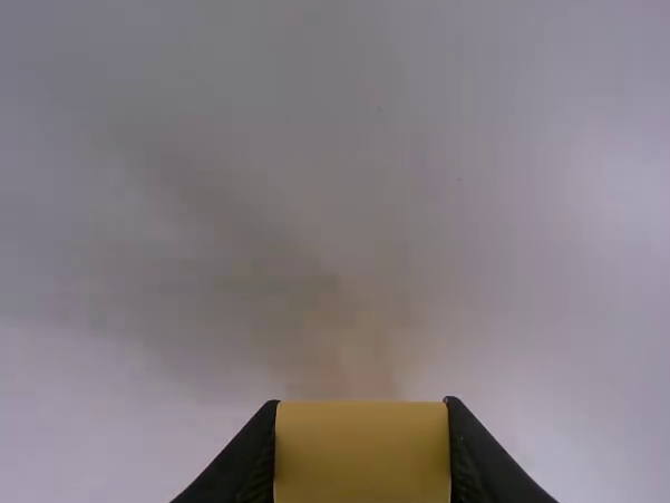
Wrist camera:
- depth of the yellow block at [362, 465]
A) 13 cm
B) 8 cm
C) 22 cm
- B
